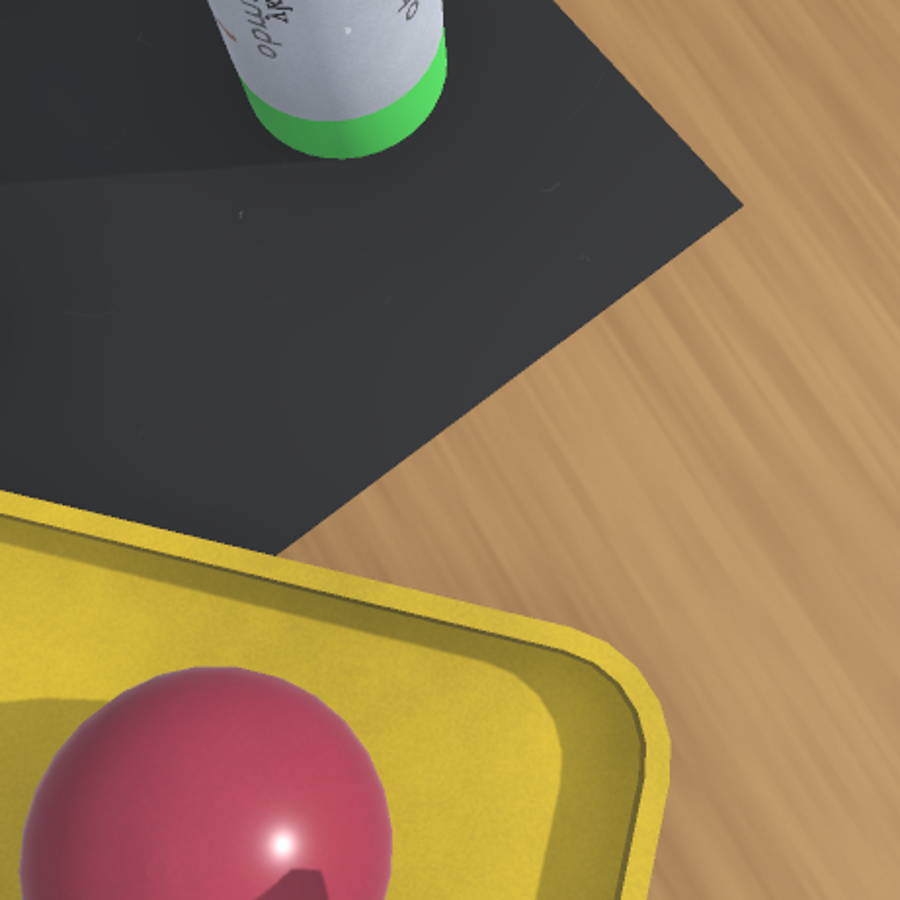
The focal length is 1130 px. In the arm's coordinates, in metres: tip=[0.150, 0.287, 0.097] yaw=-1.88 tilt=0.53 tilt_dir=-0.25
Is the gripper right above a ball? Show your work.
Ball: pixel (207, 817)
Where the gripper would land: (489, 817)
Gap right in the image ≈ -0.037 m
Gap up in the image ≈ 0.004 m
Image right, in the arm's axes = (cos(yaw), sin(yaw)) = (cos(-1.88), sin(-1.88)) = (-0.304, -0.953)
Image up, in the arm's axes = (-sin(yaw), cos(yaw)) = (0.953, -0.304)
Move = gap right · image right + gap up · image up = -0.037 · (-0.304, -0.953) + 0.004 · (0.953, -0.304) = (0.015, 0.034) m
Target = tip + move = (0.150, 0.287) + (0.015, 0.034) = (0.165, 0.321) m
Length of the move = √(0.015² + 0.034²) = 0.037 m
Lined up (within 0.02 m)? 0.037 ≥ 0.02, so no
